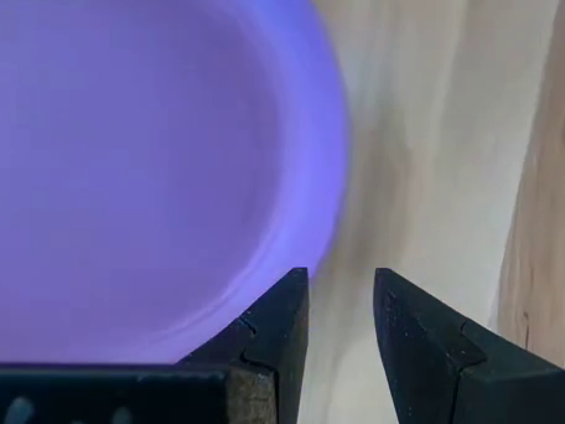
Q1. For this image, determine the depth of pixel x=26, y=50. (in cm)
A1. 16 cm

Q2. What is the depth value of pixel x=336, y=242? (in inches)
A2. 7 in

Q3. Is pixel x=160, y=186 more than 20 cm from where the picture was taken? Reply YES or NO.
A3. NO

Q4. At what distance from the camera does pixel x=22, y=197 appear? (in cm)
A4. 16 cm

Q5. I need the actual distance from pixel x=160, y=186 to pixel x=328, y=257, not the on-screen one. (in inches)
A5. 3 in

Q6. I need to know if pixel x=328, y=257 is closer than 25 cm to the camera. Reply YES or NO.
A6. YES

